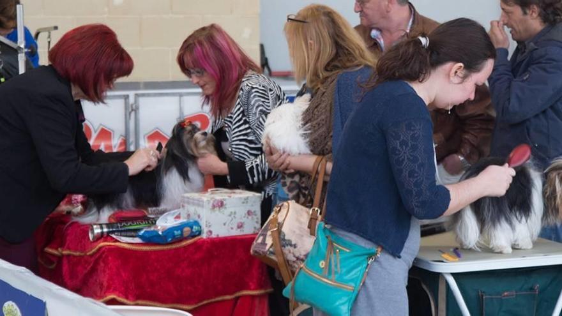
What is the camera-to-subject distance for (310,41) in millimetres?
6025

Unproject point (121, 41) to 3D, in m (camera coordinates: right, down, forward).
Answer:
(-1.13, -0.82, 11.28)

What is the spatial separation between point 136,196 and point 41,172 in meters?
0.84

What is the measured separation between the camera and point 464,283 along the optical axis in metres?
5.14

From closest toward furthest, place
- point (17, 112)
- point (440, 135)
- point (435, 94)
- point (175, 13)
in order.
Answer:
point (435, 94)
point (17, 112)
point (440, 135)
point (175, 13)

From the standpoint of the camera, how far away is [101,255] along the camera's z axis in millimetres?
5937

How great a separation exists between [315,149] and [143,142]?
423 centimetres

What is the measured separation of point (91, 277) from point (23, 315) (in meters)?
2.03

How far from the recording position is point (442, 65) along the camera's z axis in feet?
14.7

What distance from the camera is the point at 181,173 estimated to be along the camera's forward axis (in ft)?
22.4

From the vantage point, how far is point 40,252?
6.71 m

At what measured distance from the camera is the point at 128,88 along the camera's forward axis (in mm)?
10590

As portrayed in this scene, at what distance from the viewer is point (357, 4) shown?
813 cm

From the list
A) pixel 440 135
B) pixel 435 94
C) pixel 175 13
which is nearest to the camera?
pixel 435 94

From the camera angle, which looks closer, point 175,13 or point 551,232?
point 551,232

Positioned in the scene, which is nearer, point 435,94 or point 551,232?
point 435,94

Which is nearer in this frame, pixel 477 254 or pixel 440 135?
pixel 477 254

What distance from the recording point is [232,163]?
6700 mm

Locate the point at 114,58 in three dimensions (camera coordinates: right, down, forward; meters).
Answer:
(-0.63, -0.38, 6.04)

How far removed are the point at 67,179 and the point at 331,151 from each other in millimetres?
984

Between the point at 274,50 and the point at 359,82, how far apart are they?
6.57 meters

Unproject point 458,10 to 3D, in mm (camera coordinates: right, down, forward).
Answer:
(1406, -1171, 12623)

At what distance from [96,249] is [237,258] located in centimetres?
59
